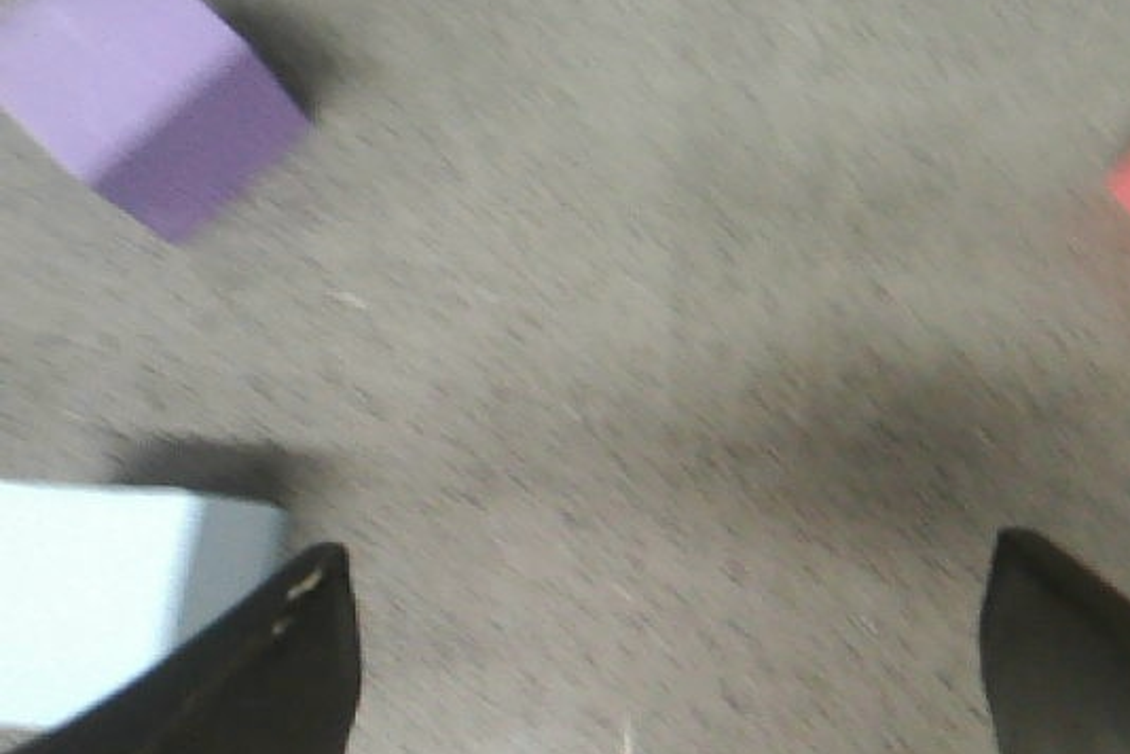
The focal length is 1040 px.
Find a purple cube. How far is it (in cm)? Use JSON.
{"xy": [123, 75], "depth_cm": 29.6}
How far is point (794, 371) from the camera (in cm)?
34.0
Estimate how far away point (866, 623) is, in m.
0.32
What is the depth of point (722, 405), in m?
0.34
